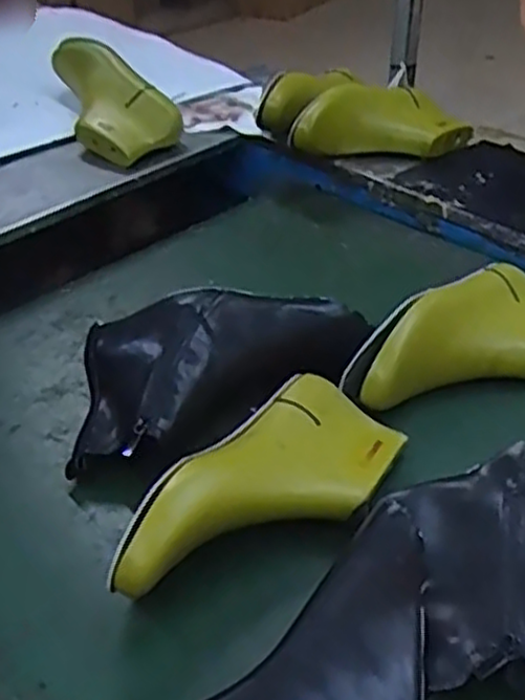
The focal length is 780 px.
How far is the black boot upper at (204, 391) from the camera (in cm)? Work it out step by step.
Edge pixels: (64, 474), (358, 312)
Physical span ≈ 28.6 cm
Span in the image = √((358 - 64)² + (474 - 312)²) = 336 px
Depth = focal length × physical span / span in the image = 780 × 28.6 / 336 = 66.4 cm
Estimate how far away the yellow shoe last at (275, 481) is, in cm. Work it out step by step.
Edge pixels: (111, 591), (360, 408)
Physical span ≈ 22.4 cm
Span in the image = √((360 - 111)² + (591 - 408)²) = 309 px
Depth = focal length × physical span / span in the image = 780 × 22.4 / 309 = 56.5 cm
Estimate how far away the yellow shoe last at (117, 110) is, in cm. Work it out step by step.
Edge pixels: (58, 44), (175, 144)
Physical span ≈ 21.3 cm
Span in the image = √((175 - 58)² + (144 - 44)²) = 154 px
Depth = focal length × physical span / span in the image = 780 × 21.3 / 154 = 107.9 cm
